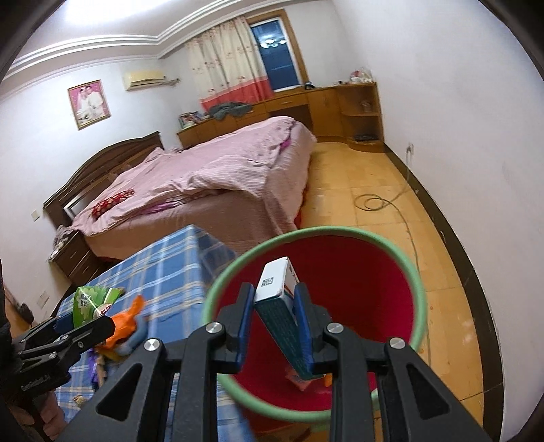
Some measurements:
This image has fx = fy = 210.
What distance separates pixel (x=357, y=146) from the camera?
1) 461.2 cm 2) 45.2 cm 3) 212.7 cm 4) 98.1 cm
3)
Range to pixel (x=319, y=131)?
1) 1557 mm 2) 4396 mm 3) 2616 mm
3)
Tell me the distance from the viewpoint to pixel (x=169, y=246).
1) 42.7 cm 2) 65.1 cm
1)
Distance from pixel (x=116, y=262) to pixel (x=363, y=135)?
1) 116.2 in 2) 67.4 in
1)
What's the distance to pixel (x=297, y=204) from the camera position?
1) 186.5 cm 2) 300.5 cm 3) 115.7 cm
3)
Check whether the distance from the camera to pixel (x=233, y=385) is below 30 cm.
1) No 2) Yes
2)
